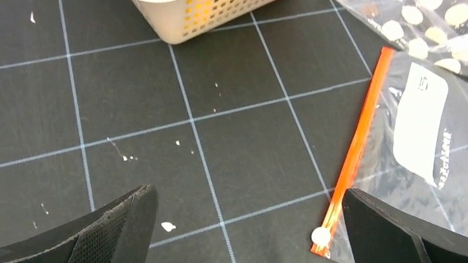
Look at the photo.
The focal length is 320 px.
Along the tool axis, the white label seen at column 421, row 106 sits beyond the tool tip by eight inches.
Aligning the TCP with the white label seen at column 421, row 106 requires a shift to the right.
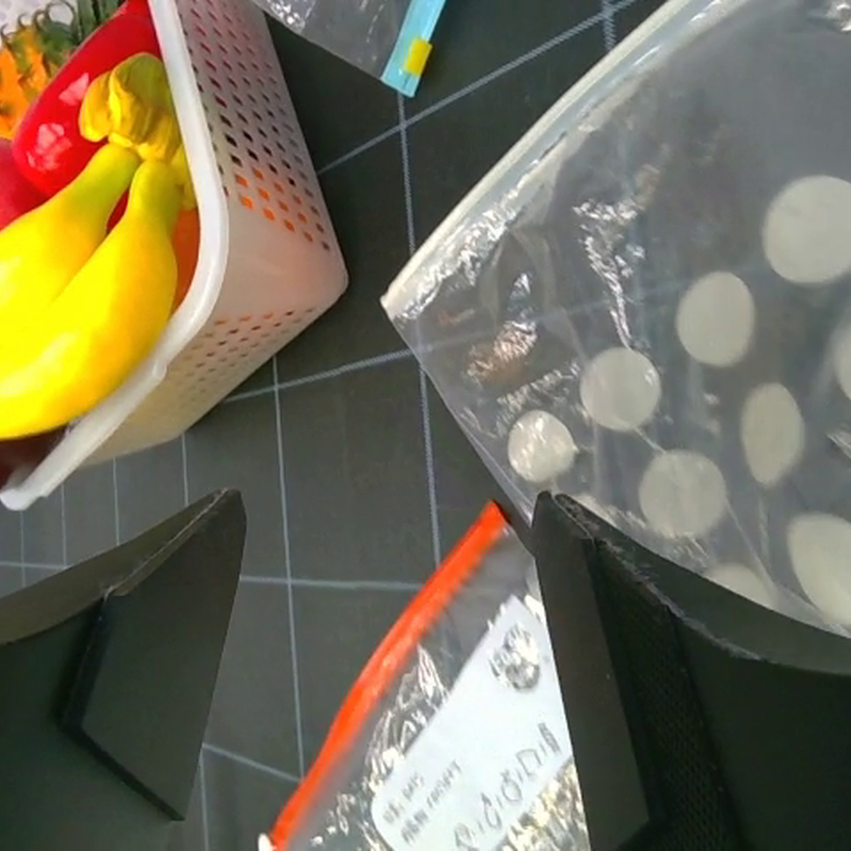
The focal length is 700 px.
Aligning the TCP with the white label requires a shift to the right.
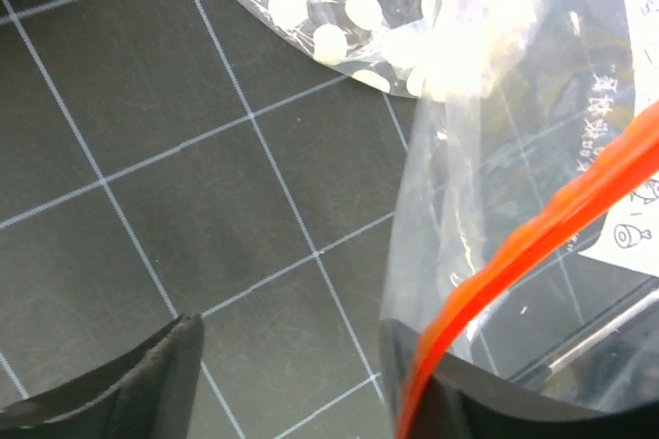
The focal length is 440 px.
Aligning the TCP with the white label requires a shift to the right.
